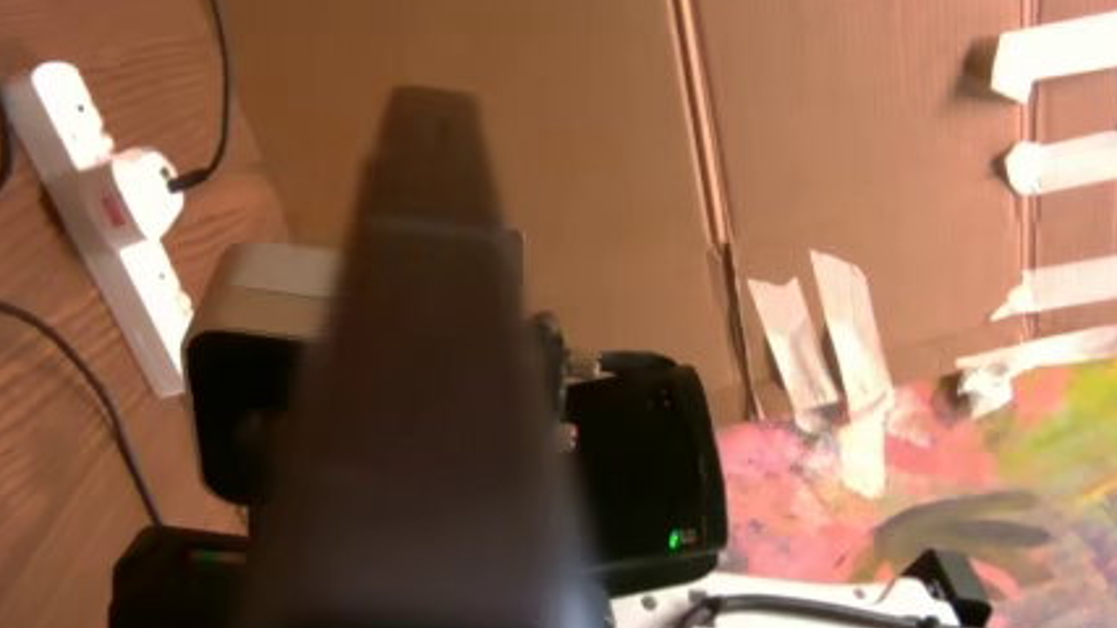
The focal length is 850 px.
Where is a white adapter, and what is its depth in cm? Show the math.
Location: (108, 187)
Endpoints: (76, 247), (178, 194)
Size in the image = sqrt((178 - 76)^2 + (247 - 194)^2) = 115 px
Actual size: about 6.7 cm
Depth = focal length * actual size / size in the image = 850 * 6.7 / 115 = 49.5 cm
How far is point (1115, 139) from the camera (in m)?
0.854
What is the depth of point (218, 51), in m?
0.811
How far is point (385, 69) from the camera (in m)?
0.833
